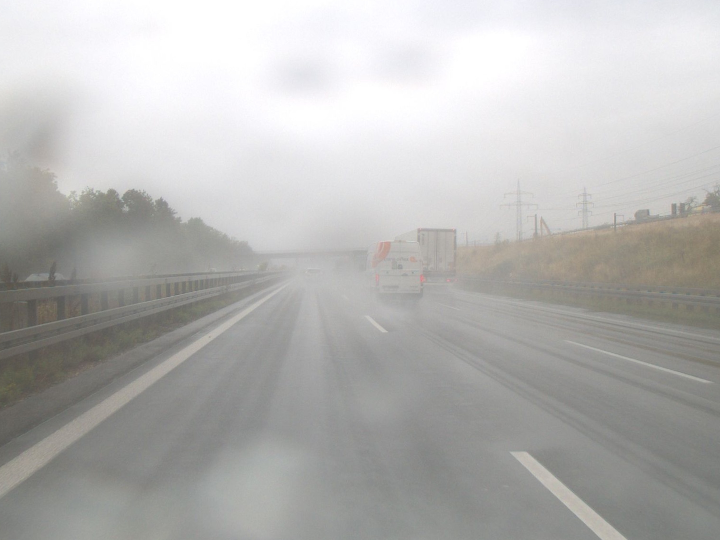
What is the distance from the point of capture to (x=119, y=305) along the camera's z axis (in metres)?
18.9

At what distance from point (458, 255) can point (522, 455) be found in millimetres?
44768

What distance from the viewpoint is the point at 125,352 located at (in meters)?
13.7

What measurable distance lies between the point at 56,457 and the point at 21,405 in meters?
2.57

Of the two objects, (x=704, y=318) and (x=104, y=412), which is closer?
(x=104, y=412)

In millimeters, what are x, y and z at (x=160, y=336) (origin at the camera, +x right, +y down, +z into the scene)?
(-4319, 1376, 16463)

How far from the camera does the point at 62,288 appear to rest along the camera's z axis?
1204 centimetres

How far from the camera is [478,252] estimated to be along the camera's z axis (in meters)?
50.5

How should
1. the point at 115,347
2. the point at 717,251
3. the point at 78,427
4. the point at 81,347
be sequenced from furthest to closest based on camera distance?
the point at 717,251, the point at 115,347, the point at 81,347, the point at 78,427

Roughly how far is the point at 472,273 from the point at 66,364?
137 ft

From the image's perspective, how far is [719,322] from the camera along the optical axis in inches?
922

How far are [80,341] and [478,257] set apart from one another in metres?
40.5

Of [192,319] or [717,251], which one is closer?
[192,319]

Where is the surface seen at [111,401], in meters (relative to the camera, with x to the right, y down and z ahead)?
(-2.75, 1.39, 8.43)

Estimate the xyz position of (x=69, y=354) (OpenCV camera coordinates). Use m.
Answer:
(-4.26, 1.18, 11.11)

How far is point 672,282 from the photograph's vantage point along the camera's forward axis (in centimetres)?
3489

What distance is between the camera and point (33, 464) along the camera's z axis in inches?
231

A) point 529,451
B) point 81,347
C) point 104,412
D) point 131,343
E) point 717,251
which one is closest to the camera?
point 529,451

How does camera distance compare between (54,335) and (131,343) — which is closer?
(54,335)

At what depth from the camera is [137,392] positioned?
924 cm

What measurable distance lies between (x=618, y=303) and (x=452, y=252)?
19.7 meters

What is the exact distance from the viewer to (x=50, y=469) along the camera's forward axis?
591 centimetres

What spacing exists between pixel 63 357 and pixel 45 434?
15.5 feet
